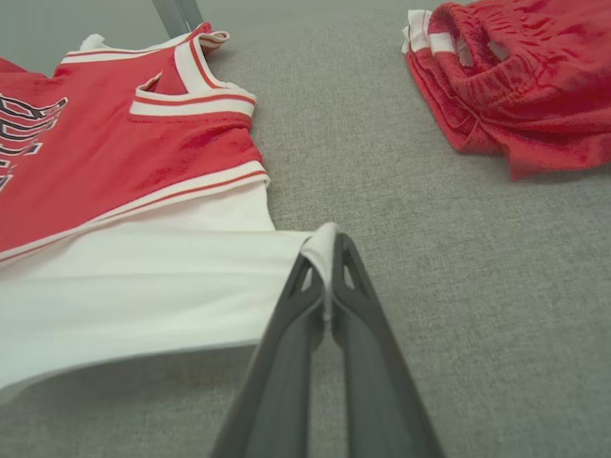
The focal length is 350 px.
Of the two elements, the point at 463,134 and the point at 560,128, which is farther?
the point at 463,134

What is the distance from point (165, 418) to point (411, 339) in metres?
0.096

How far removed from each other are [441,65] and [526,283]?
0.448ft

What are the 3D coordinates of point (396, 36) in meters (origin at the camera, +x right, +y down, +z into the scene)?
(0.075, -0.157, 0.275)

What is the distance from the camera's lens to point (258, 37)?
330mm

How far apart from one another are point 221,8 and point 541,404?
0.735 meters

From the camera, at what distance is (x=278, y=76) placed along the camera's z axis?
25.9 cm

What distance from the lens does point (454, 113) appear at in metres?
0.189

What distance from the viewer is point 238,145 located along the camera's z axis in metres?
0.198

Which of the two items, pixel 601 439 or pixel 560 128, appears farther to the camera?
pixel 560 128

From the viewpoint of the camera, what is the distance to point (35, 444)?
13.5 cm

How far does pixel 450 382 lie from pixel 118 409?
0.406 ft

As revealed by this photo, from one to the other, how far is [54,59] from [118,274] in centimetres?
74.8

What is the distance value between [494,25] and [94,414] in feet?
0.888

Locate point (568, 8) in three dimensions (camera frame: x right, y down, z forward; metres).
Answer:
(0.154, -0.129, 0.189)

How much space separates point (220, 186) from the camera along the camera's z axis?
0.174 m

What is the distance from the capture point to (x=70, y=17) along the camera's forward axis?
2.019ft

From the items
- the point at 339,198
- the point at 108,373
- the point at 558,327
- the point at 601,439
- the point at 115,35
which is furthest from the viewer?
the point at 115,35

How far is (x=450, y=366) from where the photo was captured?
0.405 ft

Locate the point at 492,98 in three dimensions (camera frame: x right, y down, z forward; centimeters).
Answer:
(8.4, -5.8, 15.0)

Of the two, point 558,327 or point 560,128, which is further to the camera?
point 560,128

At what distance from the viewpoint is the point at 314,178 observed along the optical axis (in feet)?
0.607

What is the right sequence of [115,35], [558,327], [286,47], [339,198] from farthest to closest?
[115,35] > [286,47] > [339,198] > [558,327]
